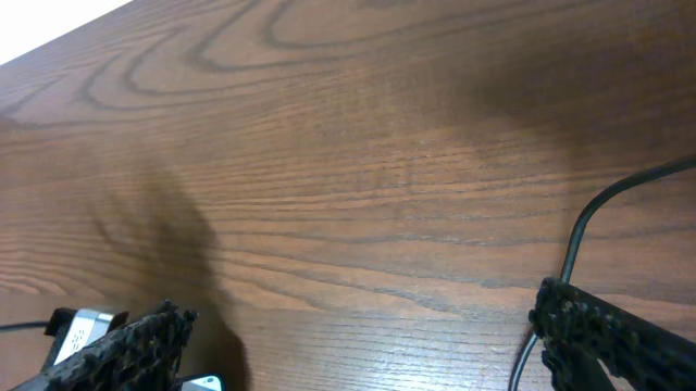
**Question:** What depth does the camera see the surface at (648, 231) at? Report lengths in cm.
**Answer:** Around 19.3 cm.

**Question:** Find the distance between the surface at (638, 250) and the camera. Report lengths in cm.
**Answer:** Around 19.4 cm.

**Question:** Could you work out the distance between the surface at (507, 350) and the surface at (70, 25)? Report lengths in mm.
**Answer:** Around 632 mm.

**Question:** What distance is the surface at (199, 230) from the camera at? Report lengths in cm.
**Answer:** Around 33.7 cm.

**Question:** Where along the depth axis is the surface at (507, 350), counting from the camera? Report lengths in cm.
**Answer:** Around 21.6 cm.

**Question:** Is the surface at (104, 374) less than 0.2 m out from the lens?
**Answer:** Yes.

